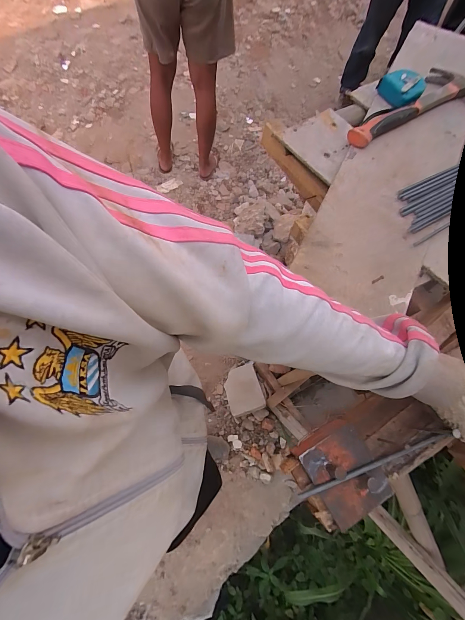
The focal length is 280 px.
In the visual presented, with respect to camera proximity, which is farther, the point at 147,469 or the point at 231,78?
the point at 231,78

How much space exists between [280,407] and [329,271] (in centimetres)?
94.2

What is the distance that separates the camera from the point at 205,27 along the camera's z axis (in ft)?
3.337

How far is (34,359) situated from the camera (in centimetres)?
13.3

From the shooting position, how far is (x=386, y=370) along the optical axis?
0.963 ft

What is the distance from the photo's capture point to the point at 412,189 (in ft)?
1.747

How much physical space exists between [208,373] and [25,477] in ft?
4.159

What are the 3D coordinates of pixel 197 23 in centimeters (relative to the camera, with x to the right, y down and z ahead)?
(-12.8, -103.9, 100.4)

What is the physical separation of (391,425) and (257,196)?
1617 mm

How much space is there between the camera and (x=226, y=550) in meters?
1.133

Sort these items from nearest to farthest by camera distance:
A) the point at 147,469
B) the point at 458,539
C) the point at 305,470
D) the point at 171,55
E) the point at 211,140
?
the point at 147,469, the point at 305,470, the point at 458,539, the point at 171,55, the point at 211,140

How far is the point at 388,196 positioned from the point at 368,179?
0.052m

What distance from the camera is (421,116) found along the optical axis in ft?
2.013

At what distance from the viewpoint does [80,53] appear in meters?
1.916

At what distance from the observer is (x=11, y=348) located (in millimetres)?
125

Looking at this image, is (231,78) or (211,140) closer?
(211,140)

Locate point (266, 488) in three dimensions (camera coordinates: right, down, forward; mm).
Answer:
(150, 786, 1216)

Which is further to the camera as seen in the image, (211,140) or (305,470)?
(211,140)

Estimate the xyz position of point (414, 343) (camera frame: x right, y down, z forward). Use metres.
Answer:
(0.189, 0.035, 0.288)

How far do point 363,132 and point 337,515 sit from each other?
0.657 metres

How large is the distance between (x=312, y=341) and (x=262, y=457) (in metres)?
1.161

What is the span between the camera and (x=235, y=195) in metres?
1.747

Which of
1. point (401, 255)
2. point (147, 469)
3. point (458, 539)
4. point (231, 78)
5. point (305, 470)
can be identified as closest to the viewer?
point (147, 469)
